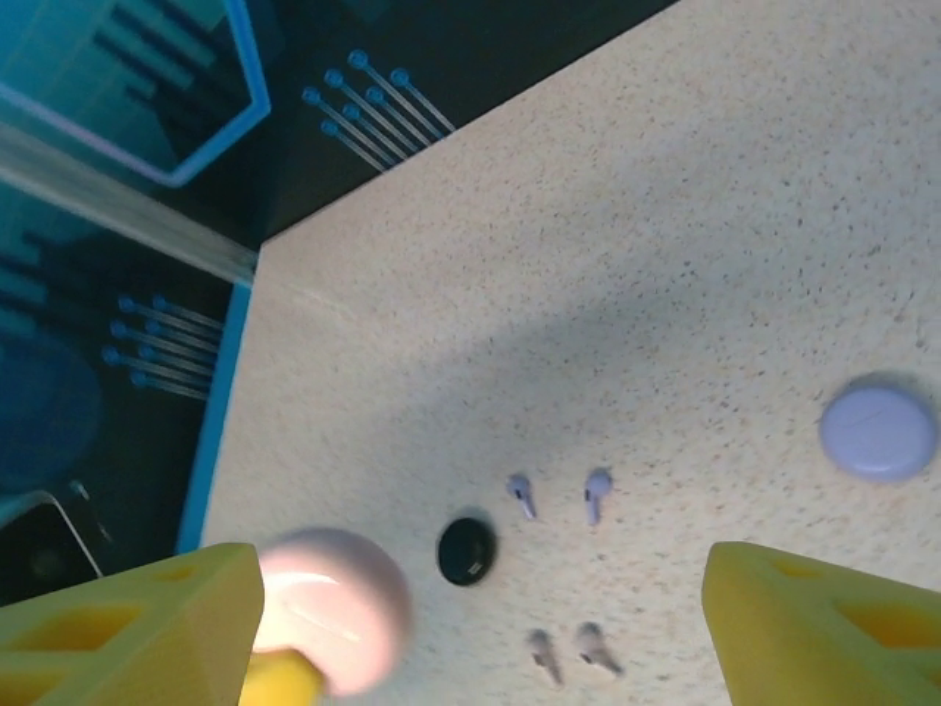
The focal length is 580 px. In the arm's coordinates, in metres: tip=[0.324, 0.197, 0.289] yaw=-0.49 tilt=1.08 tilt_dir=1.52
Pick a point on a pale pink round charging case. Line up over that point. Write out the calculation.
Pale pink round charging case: pixel (338, 603)
Spot straight below the gripper: (831, 619)
Gap right in the picture: about -0.068 m
Gap up in the picture: about -0.001 m
Picture right, in the arm's axes = (cos(yaw), sin(yaw)) = (cos(-0.49), sin(-0.49)) = (0.882, -0.471)
Picture up, in the arm's axes = (-sin(yaw), cos(yaw)) = (0.471, 0.882)
Move = gap right * picture right + gap up * picture up = -0.068 * (0.882, -0.471) + (-0.001) * (0.471, 0.882) = (-0.060, 0.031) m
Goal = tip + move = (0.324, 0.197) + (-0.060, 0.031) = (0.264, 0.228) m
Length of the move = sqrt((-0.060)^2 + 0.031^2) = 0.068 m
Lined up before moving (within 0.02 m)? 0.068 >= 0.02, so no
